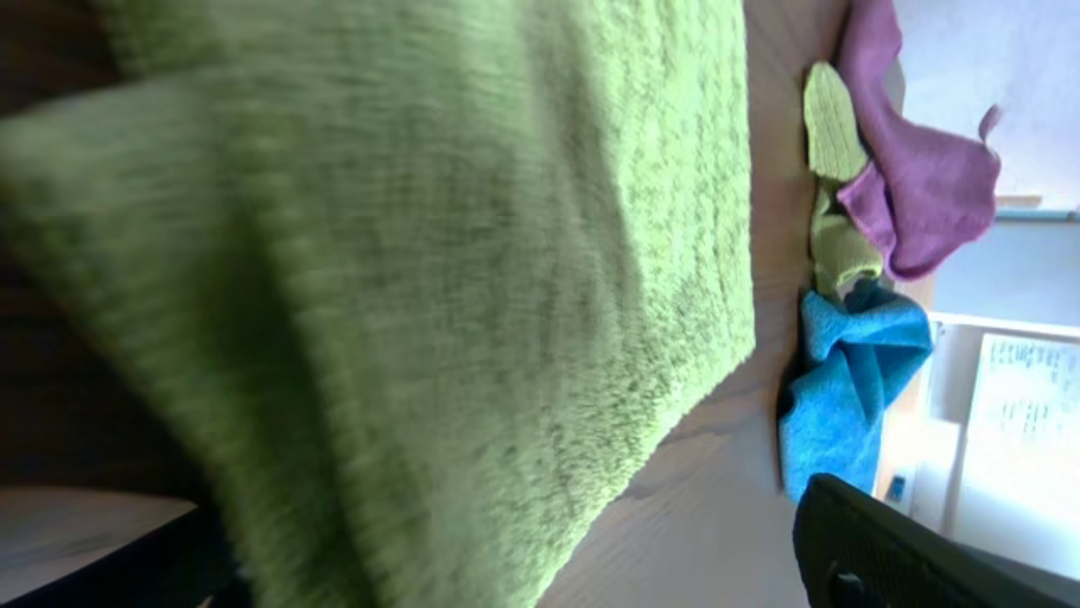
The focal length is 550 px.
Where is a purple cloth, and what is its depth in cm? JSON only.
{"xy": [917, 201], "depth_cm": 35.5}
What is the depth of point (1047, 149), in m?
0.998
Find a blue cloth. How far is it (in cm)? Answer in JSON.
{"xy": [868, 340], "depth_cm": 41.1}
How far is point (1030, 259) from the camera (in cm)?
206.9
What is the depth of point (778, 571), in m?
0.465
